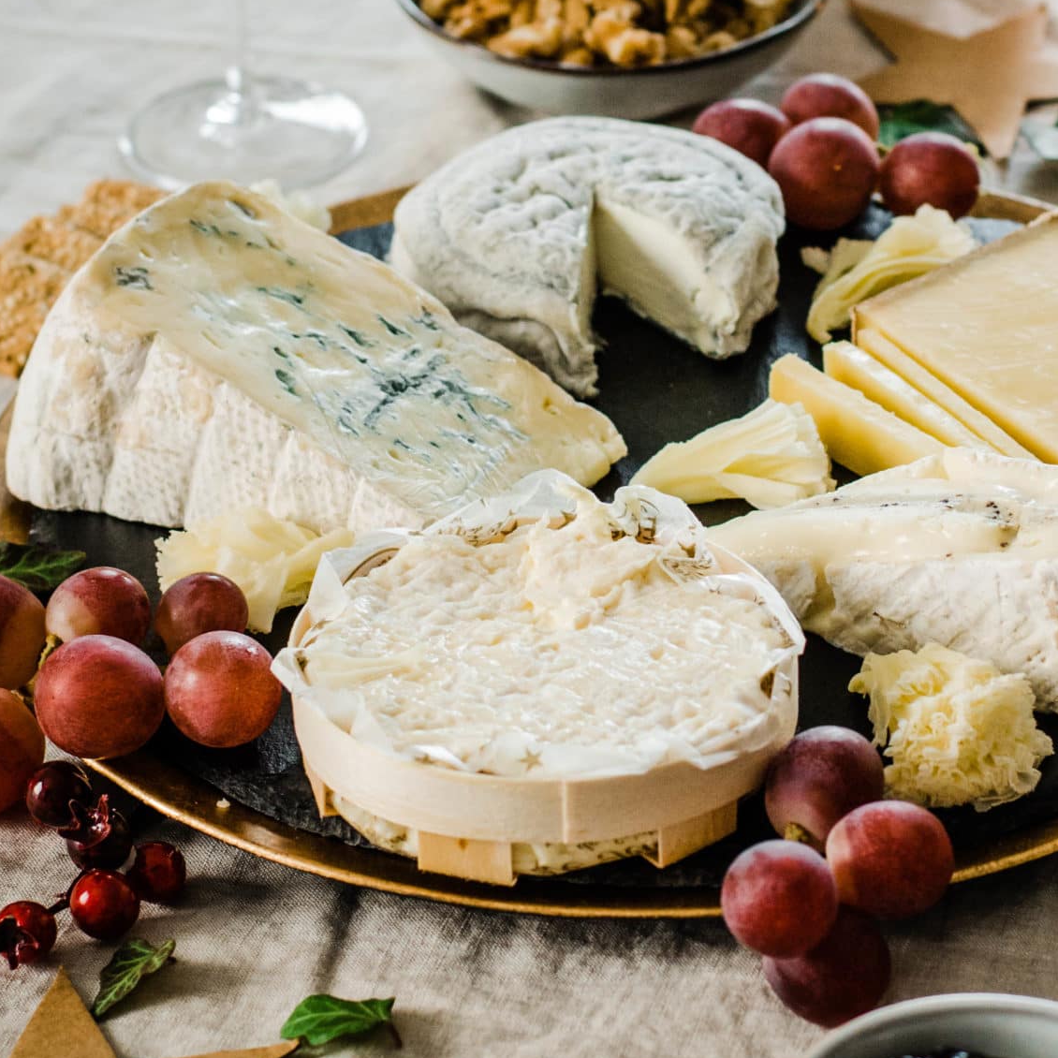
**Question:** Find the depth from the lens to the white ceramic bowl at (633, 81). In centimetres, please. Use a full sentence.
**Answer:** Relative to the camera, the white ceramic bowl at (633, 81) sits at a depth of 99 centimeters.

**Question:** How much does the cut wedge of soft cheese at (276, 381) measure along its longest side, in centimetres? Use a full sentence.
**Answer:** A ruler laid along the cut wedge of soft cheese at (276, 381) would read about 14 centimeters.

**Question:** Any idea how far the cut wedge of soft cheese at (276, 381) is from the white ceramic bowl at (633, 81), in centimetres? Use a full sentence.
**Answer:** The vector from the cut wedge of soft cheese at (276, 381) to the white ceramic bowl at (633, 81) has a length of 21 centimeters.

